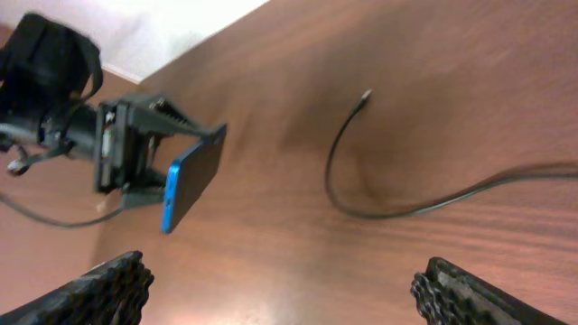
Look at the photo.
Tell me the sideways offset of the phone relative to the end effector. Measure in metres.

With respect to the gripper tips, the lateral displacement of the phone is 0.093m to the left.

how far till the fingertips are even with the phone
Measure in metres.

The approach-axis offset between the TCP and the phone is 0.189m.

